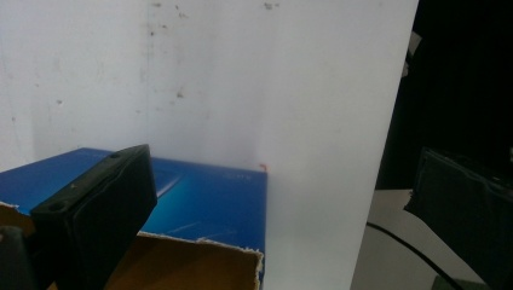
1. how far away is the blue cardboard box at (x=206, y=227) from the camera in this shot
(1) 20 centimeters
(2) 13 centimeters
1
